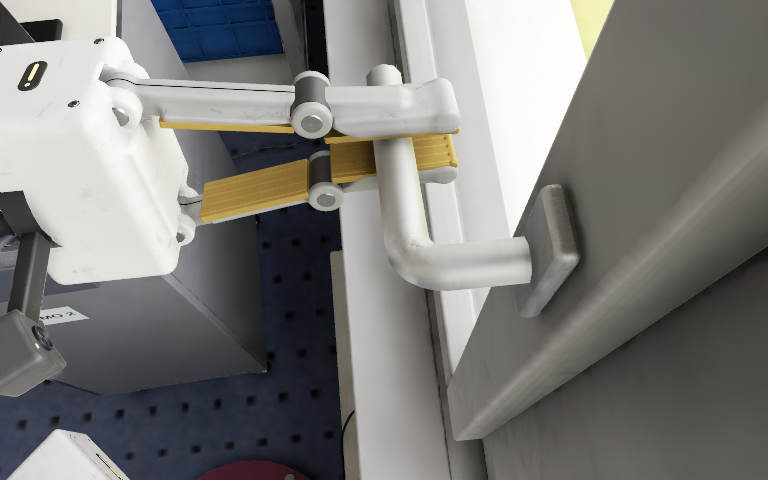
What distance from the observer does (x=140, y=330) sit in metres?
1.11

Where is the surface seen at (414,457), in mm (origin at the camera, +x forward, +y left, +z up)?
(743, -37, -266)

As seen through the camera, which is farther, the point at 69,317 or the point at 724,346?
the point at 69,317

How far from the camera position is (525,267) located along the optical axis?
0.22 metres

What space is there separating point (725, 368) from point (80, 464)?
0.77m

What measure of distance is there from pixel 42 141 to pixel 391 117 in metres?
0.13

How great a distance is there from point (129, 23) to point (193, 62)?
3.210 ft

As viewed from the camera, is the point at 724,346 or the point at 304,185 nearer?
the point at 724,346

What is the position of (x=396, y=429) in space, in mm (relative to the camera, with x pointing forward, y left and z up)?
(756, -16, -236)

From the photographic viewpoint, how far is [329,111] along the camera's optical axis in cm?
24.8

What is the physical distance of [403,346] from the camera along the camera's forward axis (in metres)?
0.80

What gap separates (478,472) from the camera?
73.4cm

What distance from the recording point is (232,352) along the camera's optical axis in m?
1.35

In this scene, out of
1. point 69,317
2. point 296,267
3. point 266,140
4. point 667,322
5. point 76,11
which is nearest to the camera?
point 667,322

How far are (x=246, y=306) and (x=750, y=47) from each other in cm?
140.5

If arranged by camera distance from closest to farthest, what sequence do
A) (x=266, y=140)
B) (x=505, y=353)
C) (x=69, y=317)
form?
1. (x=505, y=353)
2. (x=69, y=317)
3. (x=266, y=140)

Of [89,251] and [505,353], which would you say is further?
[505,353]

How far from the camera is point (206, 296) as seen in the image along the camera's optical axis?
43.54 inches

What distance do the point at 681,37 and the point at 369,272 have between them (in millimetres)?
725

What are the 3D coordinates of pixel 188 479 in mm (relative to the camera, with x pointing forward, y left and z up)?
(1567, 505, -618)

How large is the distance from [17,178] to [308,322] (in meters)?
1.51

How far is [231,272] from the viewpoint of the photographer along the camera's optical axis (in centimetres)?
133.5

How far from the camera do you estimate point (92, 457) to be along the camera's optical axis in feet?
2.52
